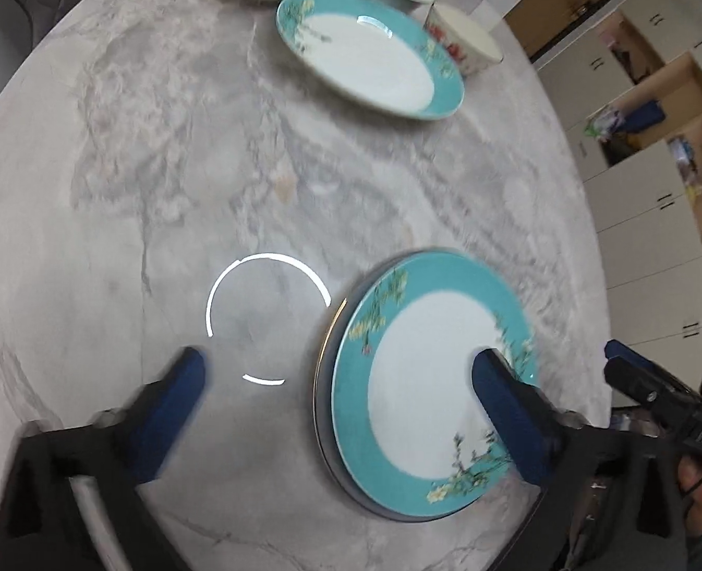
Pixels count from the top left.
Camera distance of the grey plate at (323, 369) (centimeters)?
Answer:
~17.9 centimeters
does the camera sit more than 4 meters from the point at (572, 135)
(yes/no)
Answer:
No
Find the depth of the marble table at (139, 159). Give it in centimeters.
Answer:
~16.6 centimeters
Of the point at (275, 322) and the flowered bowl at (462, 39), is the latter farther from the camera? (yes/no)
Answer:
Yes
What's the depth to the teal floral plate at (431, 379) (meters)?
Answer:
~0.222 meters
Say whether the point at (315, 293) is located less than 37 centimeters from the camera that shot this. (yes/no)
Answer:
Yes
